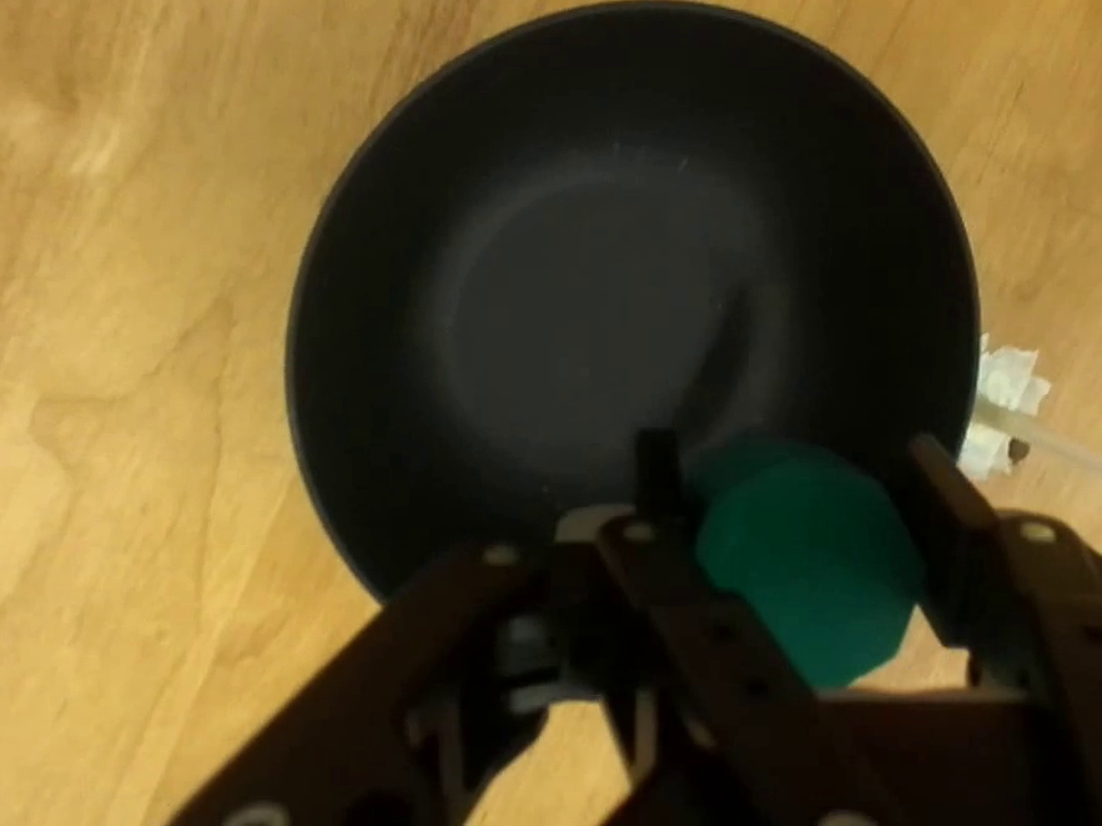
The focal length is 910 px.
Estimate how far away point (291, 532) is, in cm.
27.9
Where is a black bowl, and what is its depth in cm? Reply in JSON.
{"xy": [639, 243], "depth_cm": 27.8}
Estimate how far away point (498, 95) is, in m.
0.22
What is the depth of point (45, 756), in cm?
27.8
